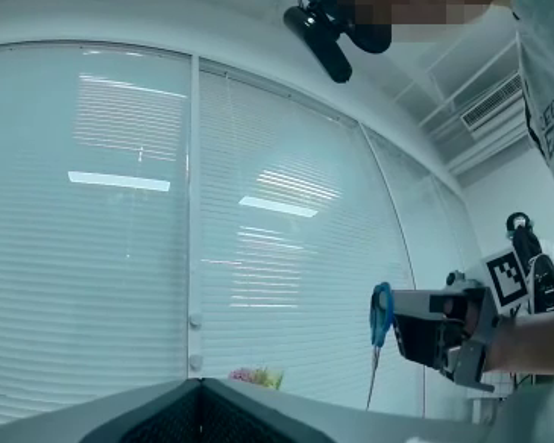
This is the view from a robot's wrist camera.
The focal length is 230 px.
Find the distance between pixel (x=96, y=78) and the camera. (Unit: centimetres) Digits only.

68

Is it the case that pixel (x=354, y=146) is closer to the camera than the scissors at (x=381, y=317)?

no

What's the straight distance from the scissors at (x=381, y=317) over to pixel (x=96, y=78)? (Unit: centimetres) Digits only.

115

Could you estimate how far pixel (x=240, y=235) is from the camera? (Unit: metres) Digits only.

0.69

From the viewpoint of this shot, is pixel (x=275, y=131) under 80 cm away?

no

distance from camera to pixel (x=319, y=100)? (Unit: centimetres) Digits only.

145

